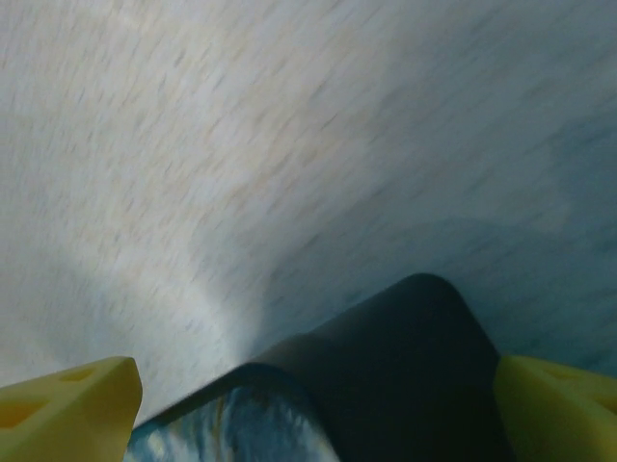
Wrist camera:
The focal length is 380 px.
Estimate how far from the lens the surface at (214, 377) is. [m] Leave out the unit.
0.202
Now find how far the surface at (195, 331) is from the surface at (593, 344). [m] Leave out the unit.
0.175
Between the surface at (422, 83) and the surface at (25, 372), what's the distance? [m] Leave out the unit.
0.511
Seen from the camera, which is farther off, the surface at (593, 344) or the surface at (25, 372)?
surface at (25, 372)
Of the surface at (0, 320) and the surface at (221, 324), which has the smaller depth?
surface at (221, 324)
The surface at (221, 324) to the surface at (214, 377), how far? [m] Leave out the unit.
0.034
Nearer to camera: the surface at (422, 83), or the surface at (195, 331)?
surface at (422, 83)
